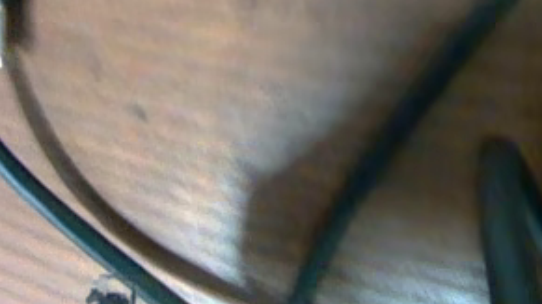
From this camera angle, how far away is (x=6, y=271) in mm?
150

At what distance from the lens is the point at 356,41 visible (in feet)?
0.347

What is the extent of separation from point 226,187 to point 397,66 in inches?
1.64

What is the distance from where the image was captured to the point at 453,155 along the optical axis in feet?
0.331

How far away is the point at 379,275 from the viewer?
0.360 ft

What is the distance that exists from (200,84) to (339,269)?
0.045m

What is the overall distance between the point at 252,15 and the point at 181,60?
1.8 centimetres

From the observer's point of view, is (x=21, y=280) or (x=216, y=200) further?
(x=21, y=280)

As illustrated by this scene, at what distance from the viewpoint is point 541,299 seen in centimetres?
9.7

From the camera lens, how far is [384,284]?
0.109 meters

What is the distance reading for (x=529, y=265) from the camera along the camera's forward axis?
0.319 feet

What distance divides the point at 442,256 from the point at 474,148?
20 millimetres

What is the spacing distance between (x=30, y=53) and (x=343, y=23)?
2.84 inches

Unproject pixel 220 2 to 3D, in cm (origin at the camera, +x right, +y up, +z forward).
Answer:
(-0.9, 2.9, 11.7)

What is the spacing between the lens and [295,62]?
11.2cm

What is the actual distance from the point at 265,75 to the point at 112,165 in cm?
4.0

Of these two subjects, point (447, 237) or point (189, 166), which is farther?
point (189, 166)

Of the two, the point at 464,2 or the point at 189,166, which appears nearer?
the point at 464,2

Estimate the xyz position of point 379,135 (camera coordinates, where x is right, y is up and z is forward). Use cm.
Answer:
(1.9, 0.3, 10.6)

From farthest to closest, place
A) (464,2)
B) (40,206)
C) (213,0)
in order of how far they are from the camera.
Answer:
1. (40,206)
2. (213,0)
3. (464,2)

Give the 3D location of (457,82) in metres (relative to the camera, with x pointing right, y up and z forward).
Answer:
(0.032, 0.012, 0.099)

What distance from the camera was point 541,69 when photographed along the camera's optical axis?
92 millimetres

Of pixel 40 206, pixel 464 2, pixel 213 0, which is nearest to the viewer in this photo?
pixel 464 2
